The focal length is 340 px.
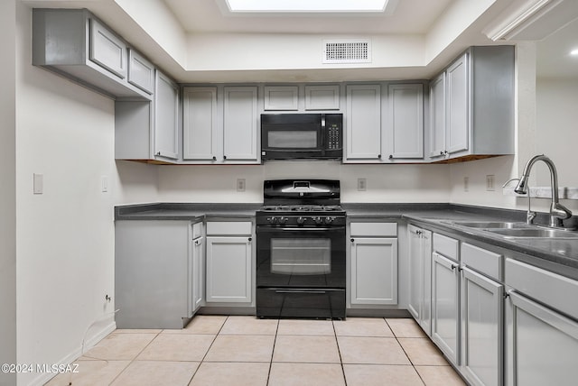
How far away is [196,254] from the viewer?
110 inches

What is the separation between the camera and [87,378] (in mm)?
1988

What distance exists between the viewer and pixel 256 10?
253 cm

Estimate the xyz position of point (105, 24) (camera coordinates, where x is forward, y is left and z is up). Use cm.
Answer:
(205, 112, 102)

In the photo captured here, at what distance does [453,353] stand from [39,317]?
236 centimetres

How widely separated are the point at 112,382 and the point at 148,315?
0.74 metres

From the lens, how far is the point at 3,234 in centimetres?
172

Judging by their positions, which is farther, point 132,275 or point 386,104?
point 386,104

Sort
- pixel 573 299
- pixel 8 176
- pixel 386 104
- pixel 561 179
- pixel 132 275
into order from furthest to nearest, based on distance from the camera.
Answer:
pixel 386 104, pixel 132 275, pixel 561 179, pixel 8 176, pixel 573 299

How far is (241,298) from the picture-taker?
294 cm

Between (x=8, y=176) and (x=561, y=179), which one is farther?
(x=561, y=179)

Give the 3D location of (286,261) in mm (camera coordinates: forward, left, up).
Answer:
(2918, 20, -589)

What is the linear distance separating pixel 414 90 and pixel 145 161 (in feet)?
8.51

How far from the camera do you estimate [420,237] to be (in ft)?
8.36

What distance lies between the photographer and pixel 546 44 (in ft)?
7.24

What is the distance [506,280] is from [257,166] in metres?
2.49

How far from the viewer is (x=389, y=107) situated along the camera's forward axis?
3.18 m

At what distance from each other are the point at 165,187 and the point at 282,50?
180 cm

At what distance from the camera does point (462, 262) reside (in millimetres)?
1859

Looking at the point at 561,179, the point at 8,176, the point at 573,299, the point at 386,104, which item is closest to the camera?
the point at 573,299

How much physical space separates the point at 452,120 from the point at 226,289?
233 cm

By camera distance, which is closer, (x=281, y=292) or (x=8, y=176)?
(x=8, y=176)

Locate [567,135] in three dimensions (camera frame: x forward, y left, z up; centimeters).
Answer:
(215, -177, 36)
